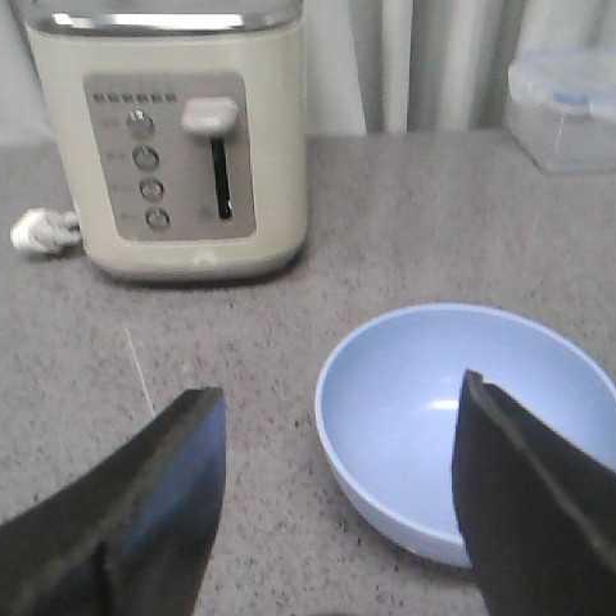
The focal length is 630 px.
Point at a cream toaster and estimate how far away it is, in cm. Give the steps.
Pixel: (173, 96)
Edge pixels: (57, 141), (303, 136)
Size in the image = sqrt((303 - 57)^2 + (141 - 136)^2) = 246 px
Physical size ≈ 14.0 cm
Distance = focal length * physical size / size in the image = 630 * 14.0 / 246 = 35.9 cm
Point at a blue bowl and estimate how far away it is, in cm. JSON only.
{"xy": [390, 381], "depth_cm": 32.7}
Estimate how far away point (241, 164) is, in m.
0.364
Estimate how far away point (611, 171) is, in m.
0.562
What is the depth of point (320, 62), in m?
0.586
